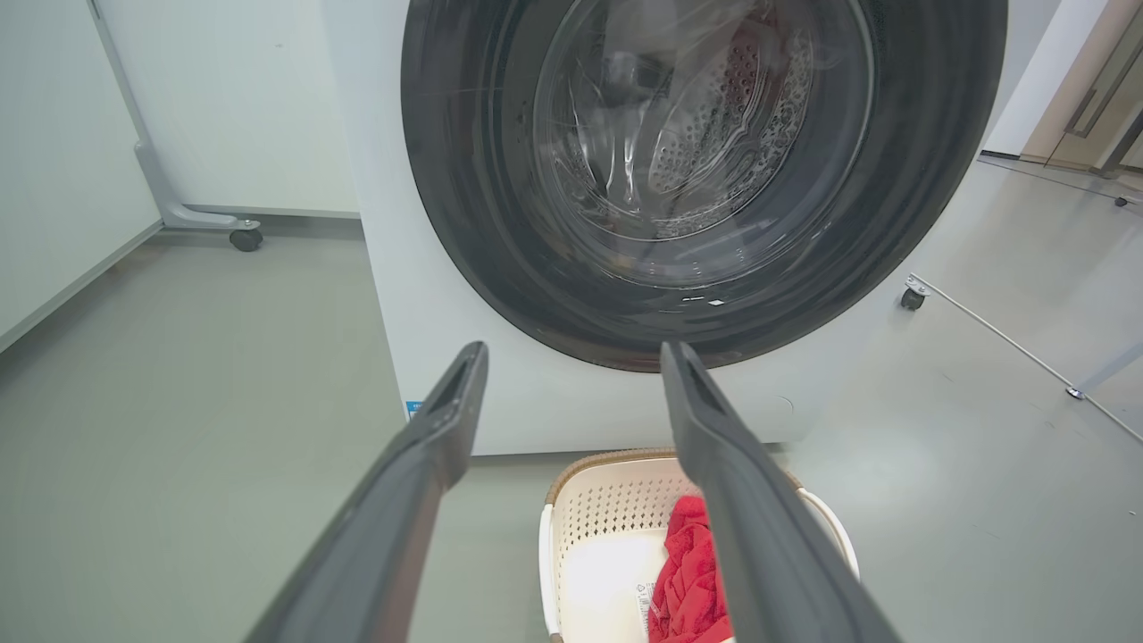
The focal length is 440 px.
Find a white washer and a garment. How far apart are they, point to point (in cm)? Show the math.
White washer: pixel (656, 171), depth ≈ 44.5 cm
Garment: pixel (688, 619), depth ≈ 44.7 cm
Difference in the image plane ≈ 46.7 cm
Depth difference = 44.7 − 44.5 = 0.2 cm
Distance = √(difference in the image plane² + depth difference²) = √(46.7² + 0.2²) = 46.7 cm
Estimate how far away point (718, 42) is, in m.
0.366
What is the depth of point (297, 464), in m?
0.630
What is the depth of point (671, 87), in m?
0.395
